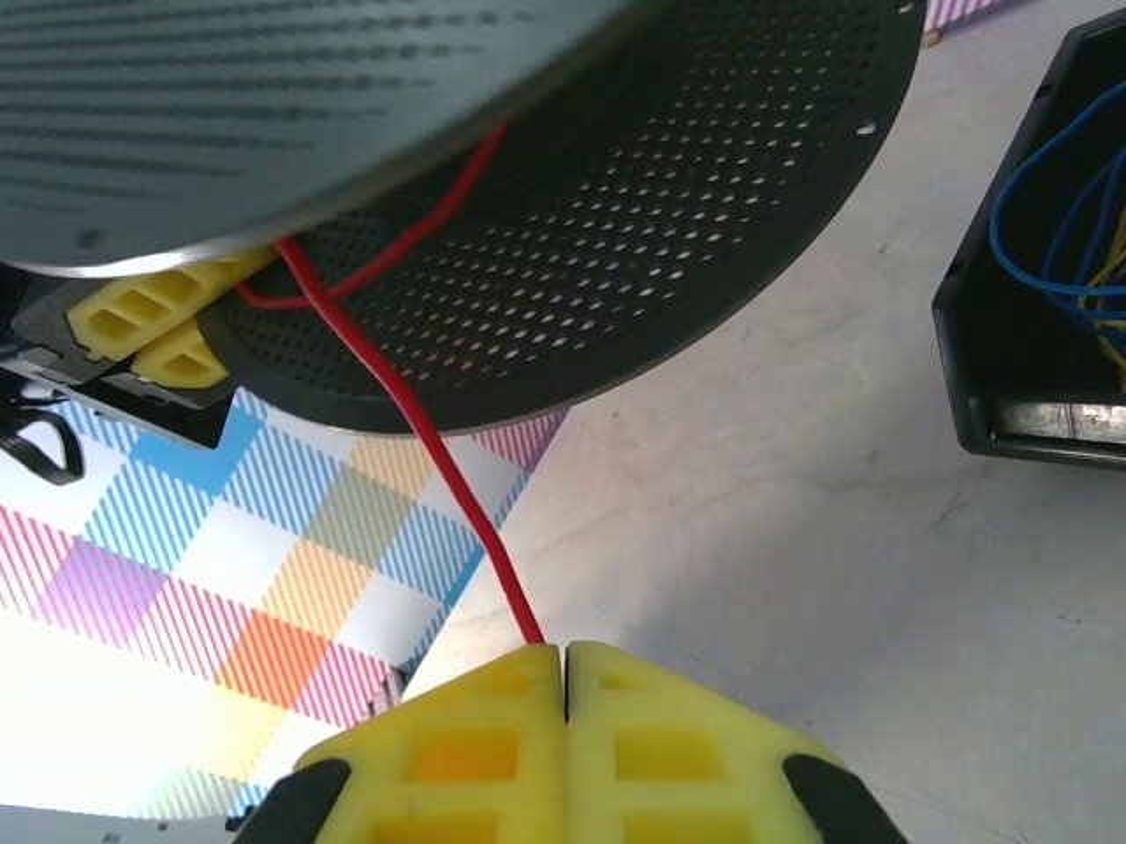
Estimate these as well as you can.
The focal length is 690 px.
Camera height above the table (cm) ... 28.3
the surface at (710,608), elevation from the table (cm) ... 0.0
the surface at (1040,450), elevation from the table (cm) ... 3.0
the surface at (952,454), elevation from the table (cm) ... 0.0
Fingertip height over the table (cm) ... 22.9
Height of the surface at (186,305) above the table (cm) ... 30.4
